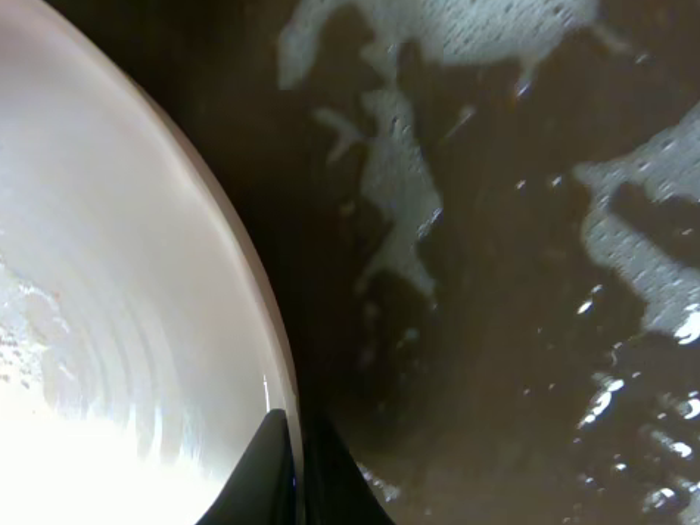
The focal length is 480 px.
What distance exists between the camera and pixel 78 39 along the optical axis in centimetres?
9.0

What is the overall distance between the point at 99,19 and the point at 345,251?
6.6 centimetres

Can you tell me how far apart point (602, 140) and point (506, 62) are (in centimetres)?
1.8

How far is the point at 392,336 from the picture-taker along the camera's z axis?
0.091m

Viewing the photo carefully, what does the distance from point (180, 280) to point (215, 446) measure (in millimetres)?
39

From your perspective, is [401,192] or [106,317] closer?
[401,192]

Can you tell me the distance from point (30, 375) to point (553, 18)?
5.35 inches

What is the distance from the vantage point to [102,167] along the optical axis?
95mm

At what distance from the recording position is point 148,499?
114 millimetres

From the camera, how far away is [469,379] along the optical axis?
0.090 meters

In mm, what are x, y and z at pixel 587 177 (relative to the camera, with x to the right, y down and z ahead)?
(36, -13, 77)

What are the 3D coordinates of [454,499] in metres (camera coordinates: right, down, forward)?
(0.020, 0.047, 0.097)

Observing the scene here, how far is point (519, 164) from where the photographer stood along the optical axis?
79 millimetres

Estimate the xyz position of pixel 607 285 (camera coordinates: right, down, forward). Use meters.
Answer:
(0.041, 0.004, 0.081)

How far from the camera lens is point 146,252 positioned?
97 millimetres

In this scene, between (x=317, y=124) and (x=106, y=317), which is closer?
(x=317, y=124)

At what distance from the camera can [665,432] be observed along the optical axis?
0.277ft

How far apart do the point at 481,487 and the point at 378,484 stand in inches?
0.80

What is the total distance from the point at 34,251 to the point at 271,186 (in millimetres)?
62

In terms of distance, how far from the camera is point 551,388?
0.285 ft
